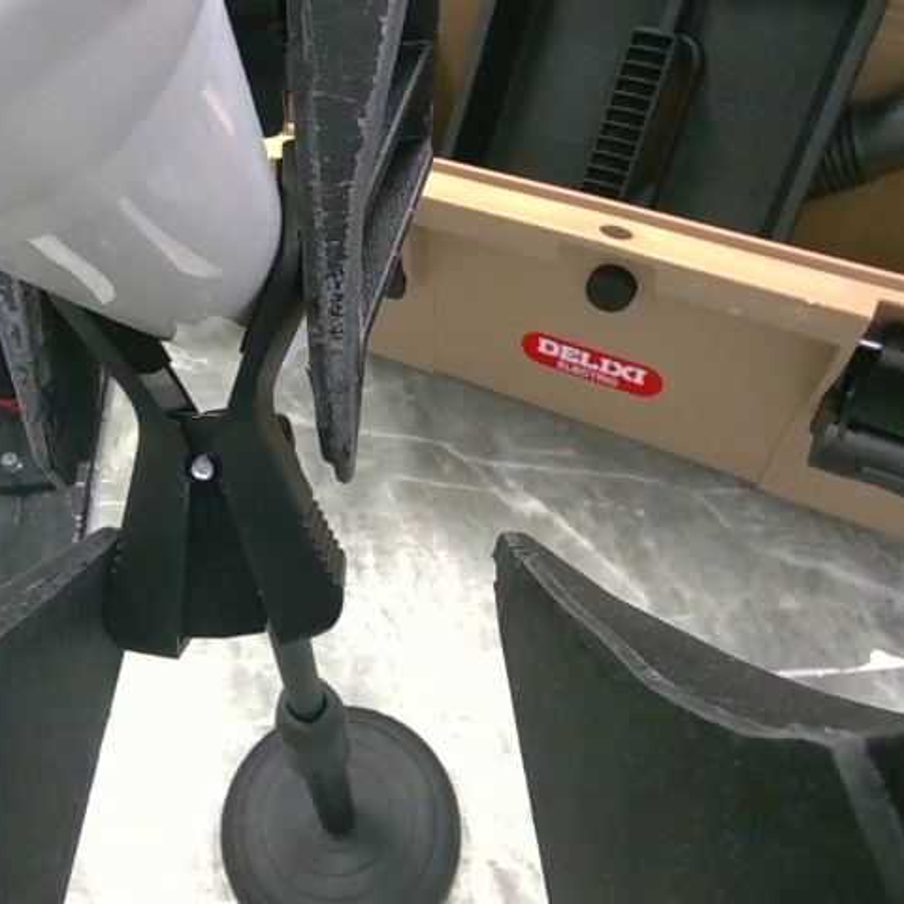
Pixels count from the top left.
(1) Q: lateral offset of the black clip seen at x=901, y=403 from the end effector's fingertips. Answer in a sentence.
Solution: I'd say 23.0 cm to the right.
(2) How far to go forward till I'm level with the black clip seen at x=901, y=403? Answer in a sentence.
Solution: The black clip seen at x=901, y=403 is 14.3 cm ahead.
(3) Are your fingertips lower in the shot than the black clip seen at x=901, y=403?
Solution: Yes.
